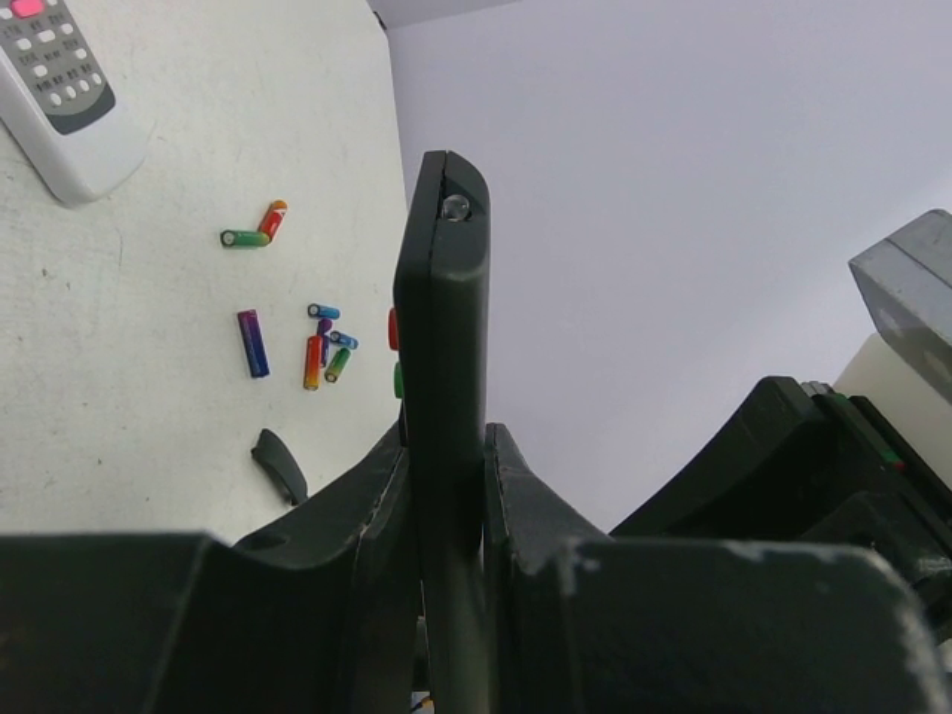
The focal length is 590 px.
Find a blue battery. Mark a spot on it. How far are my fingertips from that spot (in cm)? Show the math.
Where the fingertips would meet: at (453, 431), depth ~ 14.9 cm
Blue battery: at (249, 326), depth ~ 36.2 cm
Ahead = object depth - fingertip depth = 36.2 - 14.9 = 21.3 cm
Right of the fingertips ~ -13.4 cm
Down from the fingertips ~ -4.0 cm
Distance = sqrt(ahead**2 + right**2 + down**2) = sqrt(21.3**2 + (-13.4)**2 + (-4.0)**2) = 25.5 cm
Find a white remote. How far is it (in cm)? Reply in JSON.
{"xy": [61, 110], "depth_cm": 22.5}
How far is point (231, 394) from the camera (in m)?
0.345
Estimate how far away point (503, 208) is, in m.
0.833
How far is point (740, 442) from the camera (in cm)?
18.3
